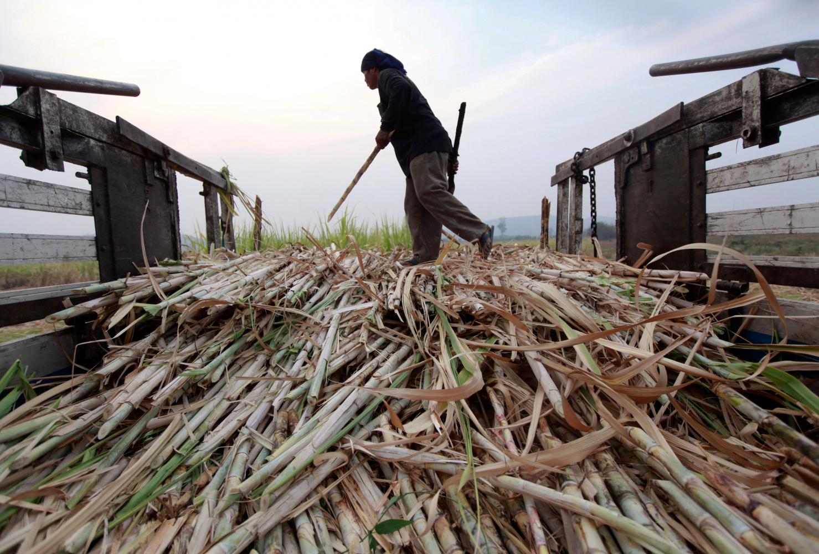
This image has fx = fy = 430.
1. How wide is the gray trousers at <435, 206> from the gripper's point of view (centimetres)?
42
2. Now find how far the dark long-sleeve jacket at <408, 119> is from the weathered wooden plank at <170, 155>. Use centimetres.
170
3. What's the physical length of the worker at <420, 160> (centimetres)?
181
4. Let me know the length of the dark long-sleeve jacket at <408, 119>. Use centimetres.
71
5. What is the true length of the wooden stick at <355, 181>, not its size in pixels (centimetres)?
94
6. distance camera the dark long-sleeve jacket at <408, 119>
Use centimetres.
333
7. Determine the physical width of the worker at <420, 160>. Use centimetres.
40
